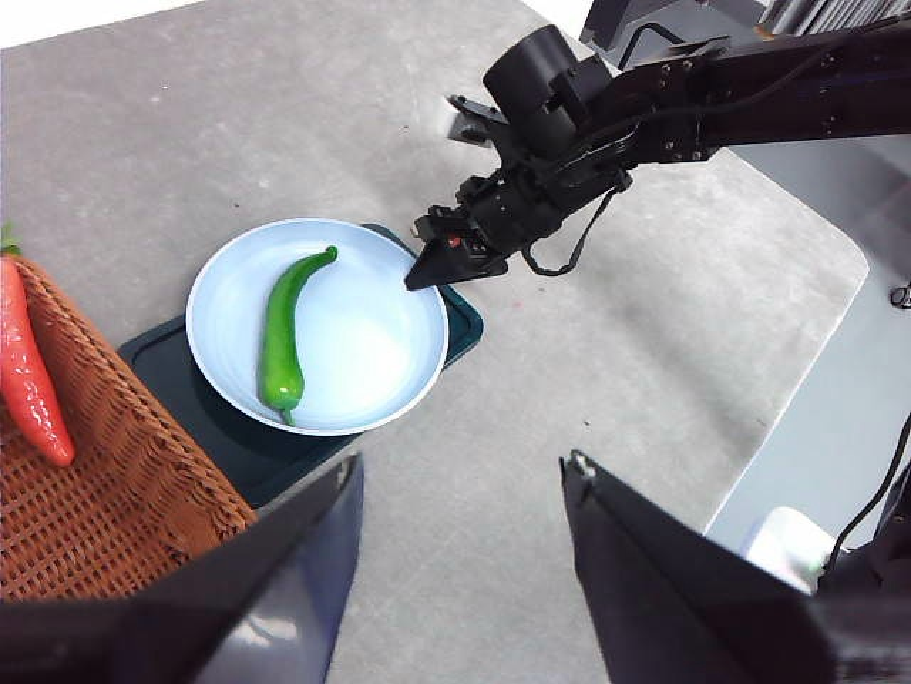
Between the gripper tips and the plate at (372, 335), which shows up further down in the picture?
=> The gripper tips are further down in the picture.
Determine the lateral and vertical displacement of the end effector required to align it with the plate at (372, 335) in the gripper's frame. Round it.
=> It's 8cm to the left and 12cm down.
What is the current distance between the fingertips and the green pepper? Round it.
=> 38cm in a straight line.
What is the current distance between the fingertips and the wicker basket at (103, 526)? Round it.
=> 36cm in a straight line.
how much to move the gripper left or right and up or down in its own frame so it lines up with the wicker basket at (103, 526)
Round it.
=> You'd move 23cm to the left and 18cm down.
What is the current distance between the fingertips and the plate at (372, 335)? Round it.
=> 43cm in a straight line.
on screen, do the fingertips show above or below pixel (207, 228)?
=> The fingertips appear below pixel (207, 228) in the camera image.
